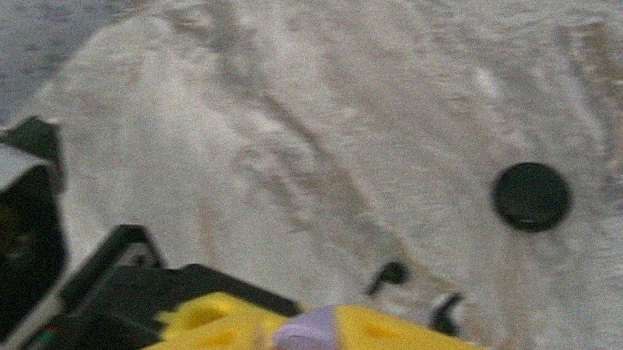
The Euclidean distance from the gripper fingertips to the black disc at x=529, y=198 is 29.2 centimetres.
